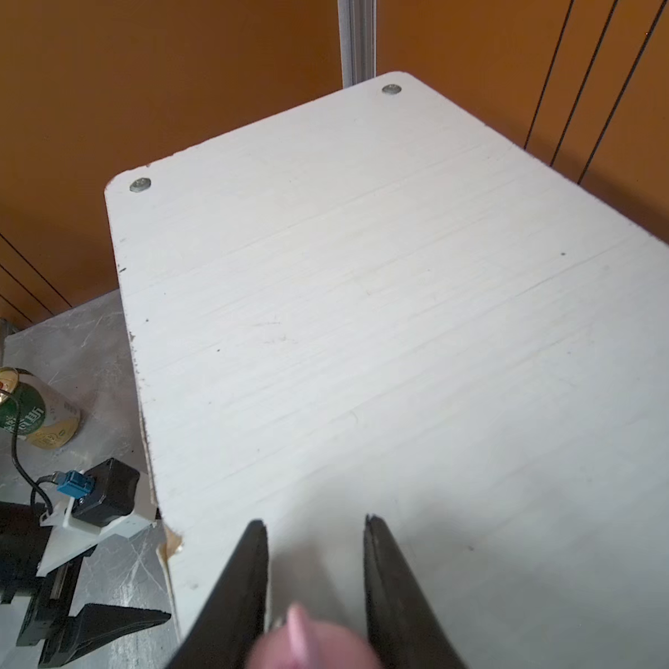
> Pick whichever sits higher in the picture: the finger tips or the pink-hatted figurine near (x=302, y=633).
The finger tips.
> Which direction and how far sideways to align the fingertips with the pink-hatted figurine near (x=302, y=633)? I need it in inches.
Left: 0.1 inches.
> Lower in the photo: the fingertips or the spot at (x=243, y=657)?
The spot at (x=243, y=657).
